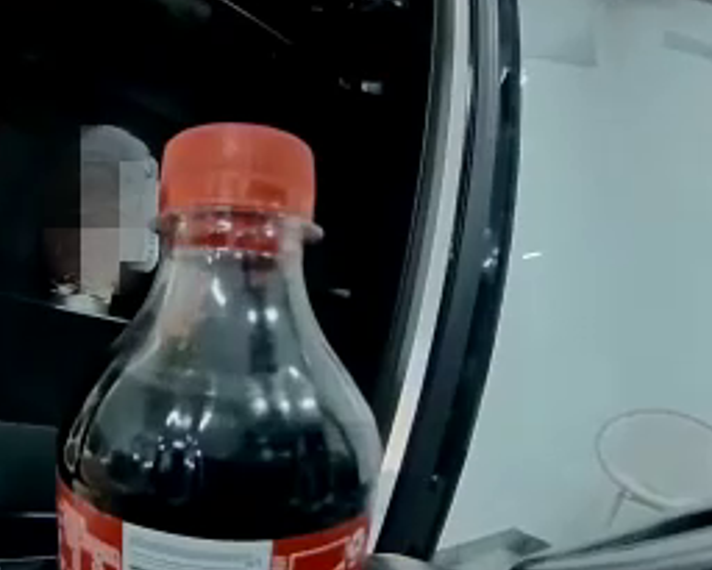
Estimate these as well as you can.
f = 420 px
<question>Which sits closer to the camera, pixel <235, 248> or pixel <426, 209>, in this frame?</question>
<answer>Pixel <235, 248>.</answer>
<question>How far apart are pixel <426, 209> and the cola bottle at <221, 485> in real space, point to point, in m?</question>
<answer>0.319 m.</answer>
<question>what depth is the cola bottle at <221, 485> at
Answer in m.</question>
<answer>0.045 m.</answer>
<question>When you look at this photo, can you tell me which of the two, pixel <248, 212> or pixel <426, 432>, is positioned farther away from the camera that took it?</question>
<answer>Pixel <426, 432>.</answer>
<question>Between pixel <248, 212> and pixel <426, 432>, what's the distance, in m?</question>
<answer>0.251 m.</answer>
